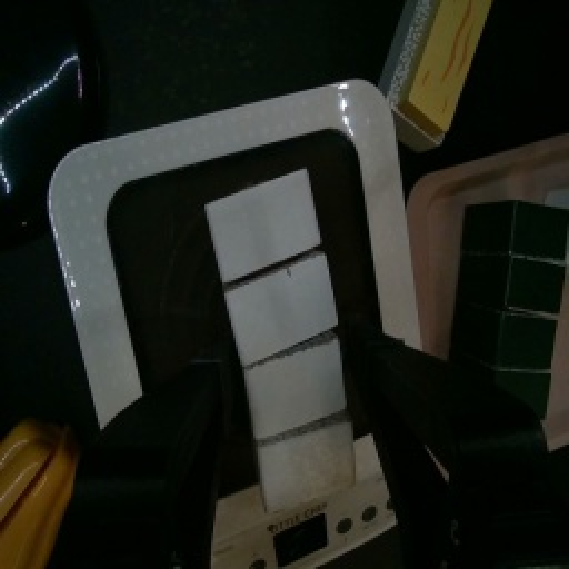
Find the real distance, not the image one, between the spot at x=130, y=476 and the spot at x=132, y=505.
0.4 centimetres
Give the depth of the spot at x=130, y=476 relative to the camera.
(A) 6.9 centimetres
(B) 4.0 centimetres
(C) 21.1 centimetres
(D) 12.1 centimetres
A
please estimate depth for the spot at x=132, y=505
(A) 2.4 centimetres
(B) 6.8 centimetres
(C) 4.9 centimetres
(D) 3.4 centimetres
B
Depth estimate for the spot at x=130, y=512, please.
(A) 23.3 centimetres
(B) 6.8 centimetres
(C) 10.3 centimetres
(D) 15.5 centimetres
B
